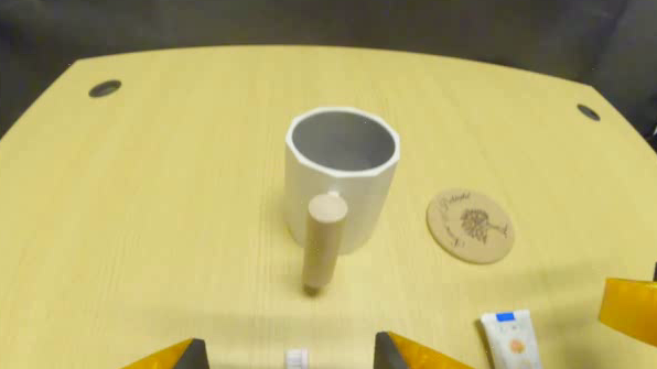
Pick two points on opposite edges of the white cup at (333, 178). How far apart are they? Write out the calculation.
True size ≈ 8.7 cm
Endpoints: (287, 162), (385, 197)
Size in the image = √((385 − 287)² + (197 − 162)²) = 104 px
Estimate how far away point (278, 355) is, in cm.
25.9
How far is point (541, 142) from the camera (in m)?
0.460
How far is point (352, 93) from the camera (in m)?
0.549
